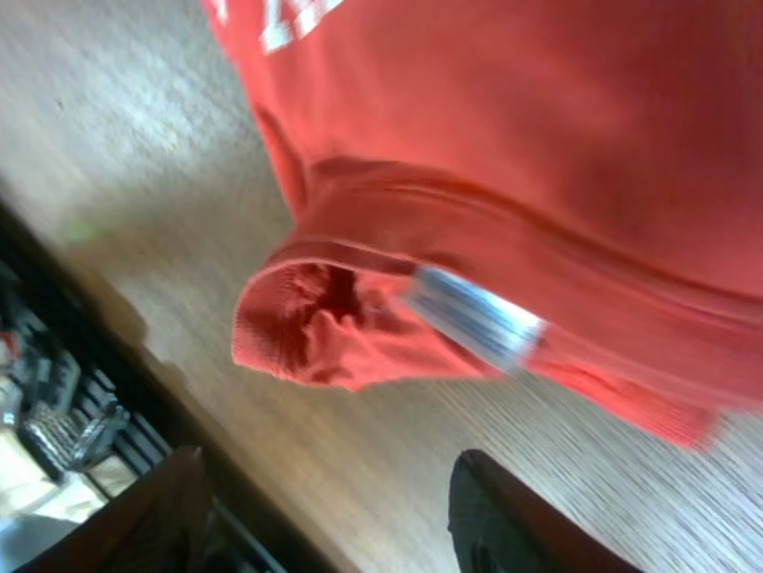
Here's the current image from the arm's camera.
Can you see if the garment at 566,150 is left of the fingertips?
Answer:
no
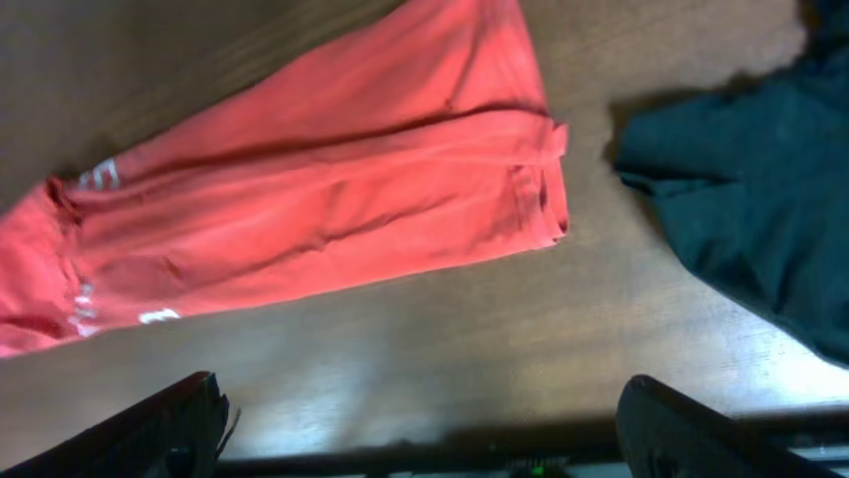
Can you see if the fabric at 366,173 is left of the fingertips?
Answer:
yes
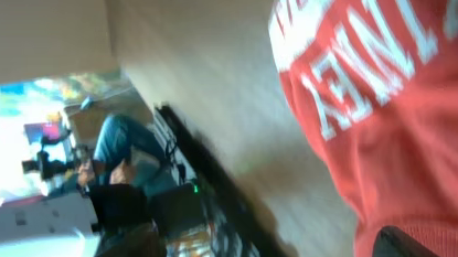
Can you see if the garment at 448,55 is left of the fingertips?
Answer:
no
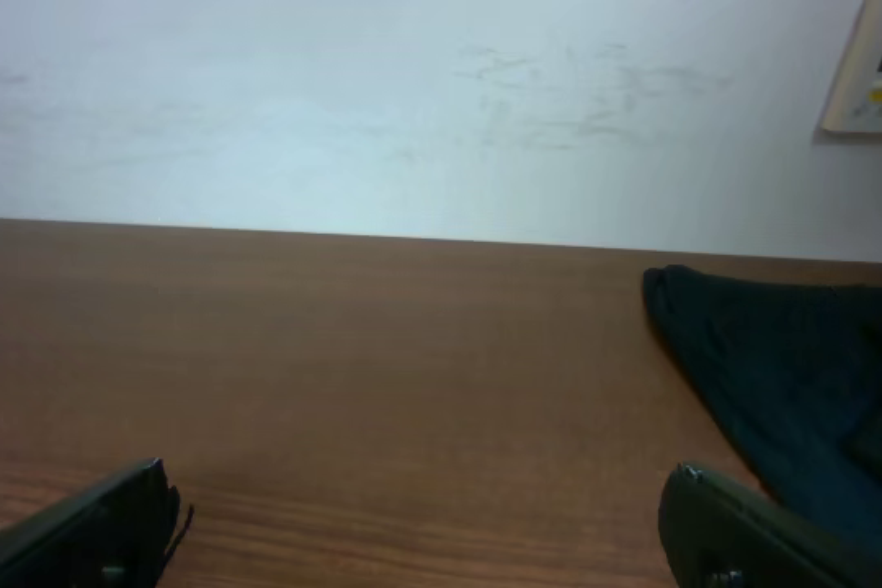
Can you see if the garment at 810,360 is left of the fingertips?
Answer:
no
